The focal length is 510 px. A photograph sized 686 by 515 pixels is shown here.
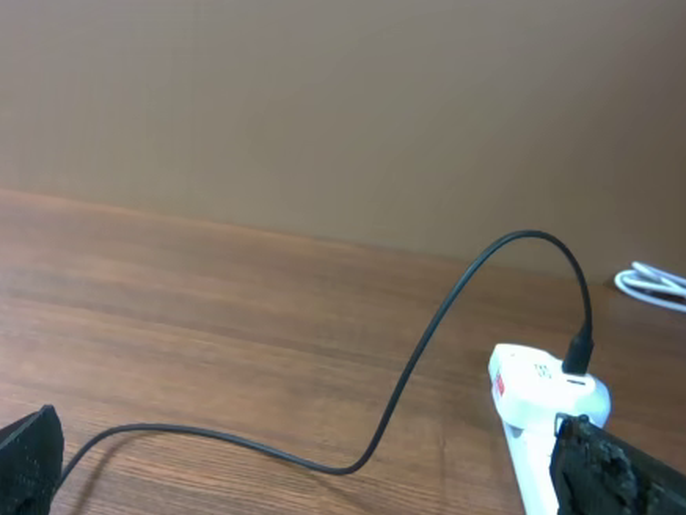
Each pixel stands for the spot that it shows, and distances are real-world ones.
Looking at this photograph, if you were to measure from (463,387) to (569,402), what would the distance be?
0.094 metres

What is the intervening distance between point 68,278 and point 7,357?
0.118 metres

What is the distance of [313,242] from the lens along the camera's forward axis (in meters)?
0.614

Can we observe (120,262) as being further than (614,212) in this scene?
No

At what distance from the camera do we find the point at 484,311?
52.7 centimetres

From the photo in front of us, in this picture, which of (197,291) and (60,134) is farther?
(60,134)

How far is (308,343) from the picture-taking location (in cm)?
43.2

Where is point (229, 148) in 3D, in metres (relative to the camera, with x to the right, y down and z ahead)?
(-0.133, -0.128, 0.589)

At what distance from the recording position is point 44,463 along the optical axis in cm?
8.5

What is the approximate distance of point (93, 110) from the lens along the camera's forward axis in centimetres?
57.8

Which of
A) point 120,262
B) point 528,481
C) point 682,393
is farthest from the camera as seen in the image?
point 120,262

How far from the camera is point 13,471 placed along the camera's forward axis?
0.076 m

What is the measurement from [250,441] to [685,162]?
21.22 inches

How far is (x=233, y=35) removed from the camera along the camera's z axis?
535 mm

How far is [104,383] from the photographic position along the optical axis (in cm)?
34.9

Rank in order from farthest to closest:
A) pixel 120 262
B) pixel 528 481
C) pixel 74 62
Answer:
pixel 74 62 > pixel 120 262 > pixel 528 481

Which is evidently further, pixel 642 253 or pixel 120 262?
pixel 642 253

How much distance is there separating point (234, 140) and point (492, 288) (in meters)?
0.337

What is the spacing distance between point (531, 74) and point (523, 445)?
0.378m

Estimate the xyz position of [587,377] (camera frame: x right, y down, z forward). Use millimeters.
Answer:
(161, 79, 347)

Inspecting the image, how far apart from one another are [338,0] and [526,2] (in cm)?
18.5

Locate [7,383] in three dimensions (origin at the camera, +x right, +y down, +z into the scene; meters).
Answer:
(-0.230, 0.087, 0.333)

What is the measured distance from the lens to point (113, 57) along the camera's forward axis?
55.1 cm
